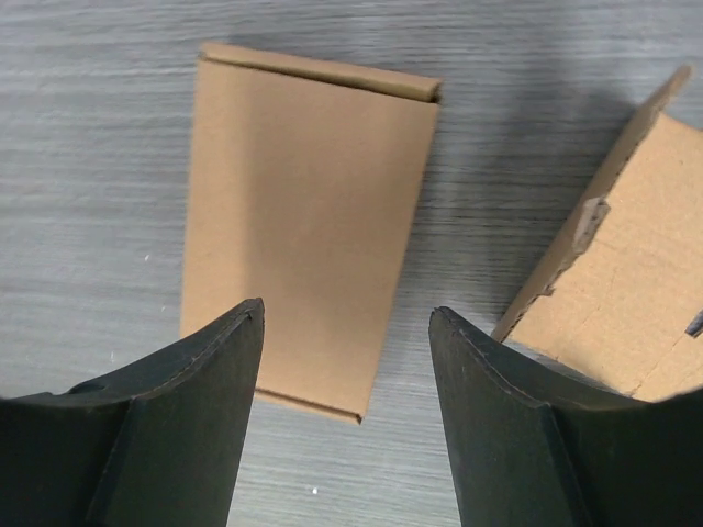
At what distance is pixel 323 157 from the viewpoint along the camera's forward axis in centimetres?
14.8

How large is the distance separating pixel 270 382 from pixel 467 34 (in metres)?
0.153

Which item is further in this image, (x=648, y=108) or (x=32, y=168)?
(x=32, y=168)

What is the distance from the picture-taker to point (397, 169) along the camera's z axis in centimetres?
14.5

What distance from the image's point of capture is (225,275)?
0.543 feet

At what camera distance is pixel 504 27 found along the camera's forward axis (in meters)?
0.150

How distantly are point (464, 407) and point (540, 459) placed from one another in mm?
43

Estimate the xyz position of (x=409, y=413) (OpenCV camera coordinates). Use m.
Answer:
(0.026, 0.071, 0.202)

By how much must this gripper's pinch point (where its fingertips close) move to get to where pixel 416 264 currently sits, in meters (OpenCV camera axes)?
(0.029, -0.018, 0.031)

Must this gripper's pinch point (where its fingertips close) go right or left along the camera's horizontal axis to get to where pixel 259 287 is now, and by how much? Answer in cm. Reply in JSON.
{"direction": "left", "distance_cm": 3.3}

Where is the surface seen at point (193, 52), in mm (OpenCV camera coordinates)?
(-63, -84, 170)

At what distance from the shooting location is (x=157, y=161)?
186 mm

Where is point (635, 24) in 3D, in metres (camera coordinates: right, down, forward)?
(0.095, -0.081, 0.144)

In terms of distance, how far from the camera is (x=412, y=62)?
15.9 centimetres

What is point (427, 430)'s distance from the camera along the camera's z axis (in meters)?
0.203

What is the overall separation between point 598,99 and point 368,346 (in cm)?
12.3

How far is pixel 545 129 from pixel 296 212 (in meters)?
0.097

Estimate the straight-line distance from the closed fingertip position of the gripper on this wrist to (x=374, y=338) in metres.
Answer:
0.022

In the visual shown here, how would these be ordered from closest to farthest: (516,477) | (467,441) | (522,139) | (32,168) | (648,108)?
(516,477) → (467,441) → (648,108) → (522,139) → (32,168)

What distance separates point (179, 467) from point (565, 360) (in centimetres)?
15.7

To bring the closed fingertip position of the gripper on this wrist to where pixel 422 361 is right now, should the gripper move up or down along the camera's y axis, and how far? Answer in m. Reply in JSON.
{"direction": "down", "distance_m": 0.026}

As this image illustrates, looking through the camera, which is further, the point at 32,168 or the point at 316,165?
the point at 32,168

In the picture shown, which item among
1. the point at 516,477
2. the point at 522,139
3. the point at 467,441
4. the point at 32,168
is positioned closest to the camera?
the point at 516,477

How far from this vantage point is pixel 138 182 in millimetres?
190

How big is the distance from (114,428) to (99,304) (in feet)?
0.590

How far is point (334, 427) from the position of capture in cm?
21.1

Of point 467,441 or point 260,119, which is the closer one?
point 467,441
